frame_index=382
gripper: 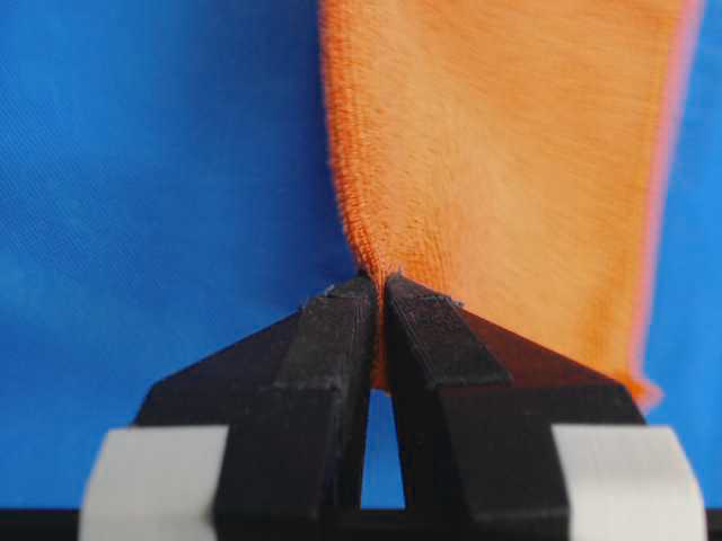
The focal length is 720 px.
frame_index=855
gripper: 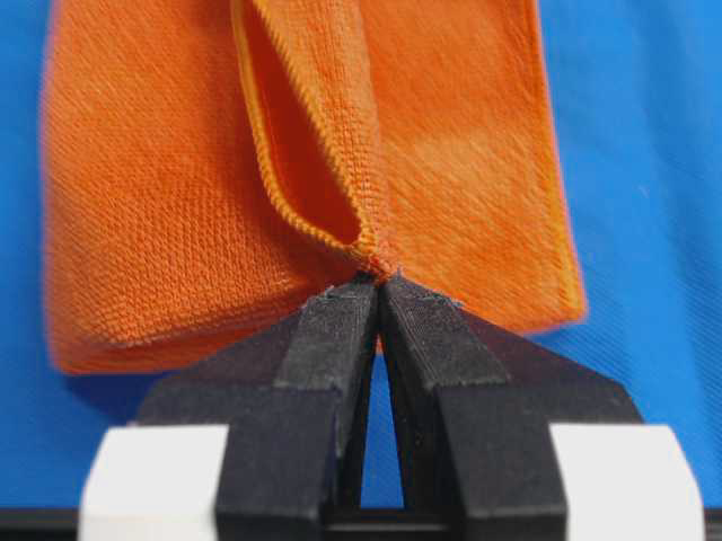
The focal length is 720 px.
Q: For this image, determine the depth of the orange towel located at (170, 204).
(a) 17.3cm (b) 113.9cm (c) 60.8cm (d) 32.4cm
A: (a) 17.3cm
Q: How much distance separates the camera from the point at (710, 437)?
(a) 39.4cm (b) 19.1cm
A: (b) 19.1cm
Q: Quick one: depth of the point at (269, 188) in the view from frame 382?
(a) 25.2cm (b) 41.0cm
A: (a) 25.2cm
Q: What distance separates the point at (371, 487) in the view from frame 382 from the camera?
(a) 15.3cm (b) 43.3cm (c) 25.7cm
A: (c) 25.7cm
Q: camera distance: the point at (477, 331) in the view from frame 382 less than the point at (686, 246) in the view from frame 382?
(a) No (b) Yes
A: (b) Yes
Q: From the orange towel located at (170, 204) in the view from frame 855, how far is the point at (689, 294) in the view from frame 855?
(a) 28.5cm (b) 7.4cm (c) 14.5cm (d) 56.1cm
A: (c) 14.5cm
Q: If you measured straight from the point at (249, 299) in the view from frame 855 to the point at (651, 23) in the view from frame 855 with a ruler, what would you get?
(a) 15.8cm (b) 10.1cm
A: (a) 15.8cm
